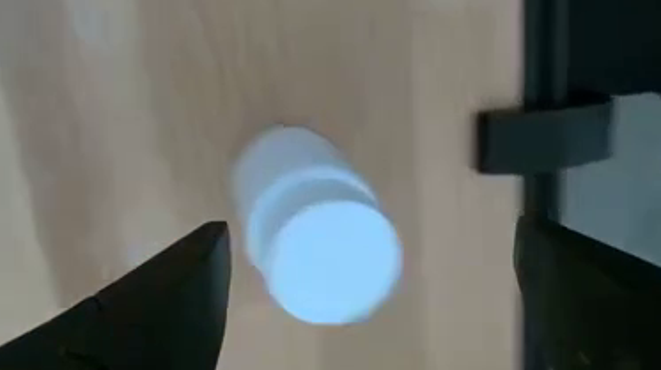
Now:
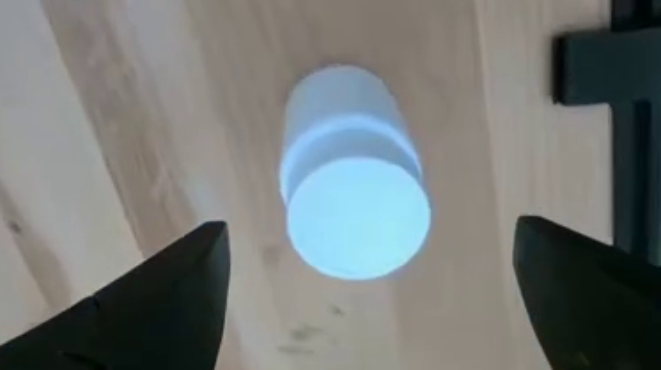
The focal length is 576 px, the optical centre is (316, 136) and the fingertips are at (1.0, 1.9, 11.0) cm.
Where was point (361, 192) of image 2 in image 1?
[339, 237]
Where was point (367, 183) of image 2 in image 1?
[345, 227]
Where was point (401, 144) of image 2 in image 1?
[367, 194]
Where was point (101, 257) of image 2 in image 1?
[13, 324]
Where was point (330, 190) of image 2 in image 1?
[311, 234]
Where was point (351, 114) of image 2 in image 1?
[317, 166]
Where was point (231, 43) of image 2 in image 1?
[187, 102]
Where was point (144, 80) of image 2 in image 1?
[92, 135]
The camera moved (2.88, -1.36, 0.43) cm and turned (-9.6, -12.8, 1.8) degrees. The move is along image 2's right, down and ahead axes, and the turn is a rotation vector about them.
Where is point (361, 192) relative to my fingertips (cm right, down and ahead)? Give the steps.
Match in image 1: (339, 237)
Lens distortion: small
With the camera's turn undone = (339, 237) rotated by (9.6, 12.8, -1.8) degrees = (472, 138)
Parallax in x = 472 − 361 = 111 px
Pixels from centre = 472 − 316 = 156 px
Depth = (focal length × move right − pixels from centre × move ahead) / parallax = (576 × 2.88 − 156 × 0.43) / 111 = (1658.88 − 67.08) / 111 = 1591.8 / 111 = 14.3 cm
Right of the camera = (x − centre x) × depth / focal length = (361 − 316) × 14.3 / 576 = 1.1 cm
Down from the camera = (y − centre y) × depth / focal length = (192 − 136) × 14.3 / 576 = 1.4 cm
From the fingertips = (right, down, depth) − fingertips = (1.1, 1.4, 14.3) − (1.0, 1.9, 11.0) = (0.1, -0.5, 3.3) cm
Between the fingers? no
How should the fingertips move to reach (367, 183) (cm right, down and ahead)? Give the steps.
Match in image 1: (345, 227)
Lens distortion: small
With the camera's turn undone = (345, 227) rotated by (9.6, 12.8, -1.8) degrees = (478, 128)
Parallax in x = 478 − 367 = 111 px
Pixels from centre = 478 − 316 = 162 px
Depth = (focal length × move right − pixels from centre × move ahead) / parallax = (576 × 2.88 − 162 × 0.43) / 111 = (1658.88 − 69.66) / 111 = 1589.22 / 111 = 14.3 cm
Right of the camera = (x − centre x) × depth / focal length = (367 − 316) × 14.3 / 576 = 1.3 cm
Down from the camera = (y − centre y) × depth / focal length = (183 − 136) × 14.3 / 576 = 1.2 cm
From the fingertips = (right, down, depth) − fingertips = (1.3, 1.2, 14.3) − (1.0, 1.9, 11.0) = (0.3, -0.7, 3.3) cm
Between the fingers? no
